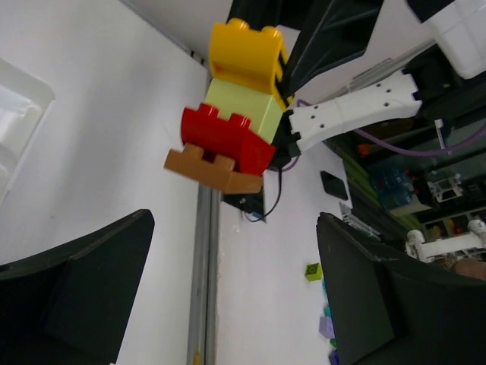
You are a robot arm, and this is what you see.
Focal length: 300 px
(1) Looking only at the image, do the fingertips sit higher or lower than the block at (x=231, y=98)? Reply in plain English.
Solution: In the image, the fingertips appear lower than the block at (x=231, y=98).
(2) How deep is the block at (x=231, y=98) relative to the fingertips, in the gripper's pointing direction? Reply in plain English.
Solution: 0.036 m from the fingertips.
